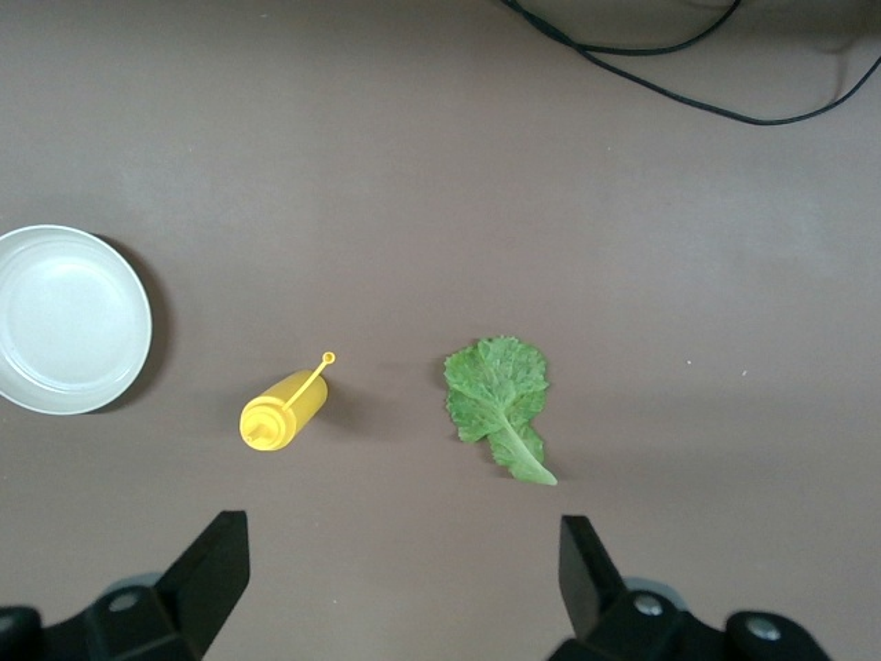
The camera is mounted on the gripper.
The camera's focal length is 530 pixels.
Query: How big is the sideways gap from the hand to the yellow squeeze bottle, and which way? Answer in inches.
Result: 5.0 to the left
Query: Is the leaf at (497, 382) sitting left or right of the fingertips?
Result: right
Query: Camera distance of the yellow squeeze bottle? Answer in inches. Digits only.
Result: 17.2
Query: Project the fingertip-to-leaf at (497, 382) vector onto the approach axis: how long is it? Answer in inches. Digits only.
Result: 15.9
